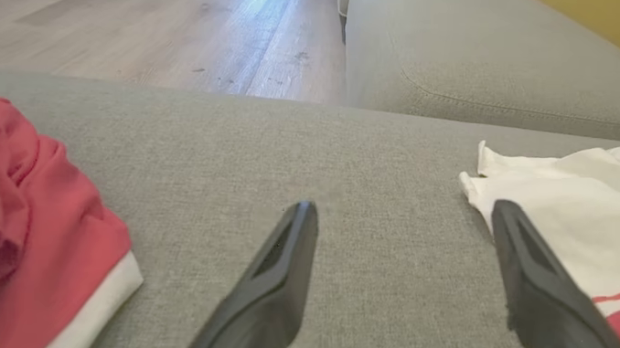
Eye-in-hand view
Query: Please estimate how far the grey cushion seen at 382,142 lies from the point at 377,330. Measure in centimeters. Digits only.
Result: 16
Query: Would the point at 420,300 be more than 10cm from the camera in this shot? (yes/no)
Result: yes
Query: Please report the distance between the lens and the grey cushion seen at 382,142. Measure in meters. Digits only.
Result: 0.31
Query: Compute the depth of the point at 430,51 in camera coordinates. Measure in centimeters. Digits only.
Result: 61
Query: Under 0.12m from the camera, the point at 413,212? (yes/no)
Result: no
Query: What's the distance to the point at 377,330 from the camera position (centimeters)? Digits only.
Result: 17
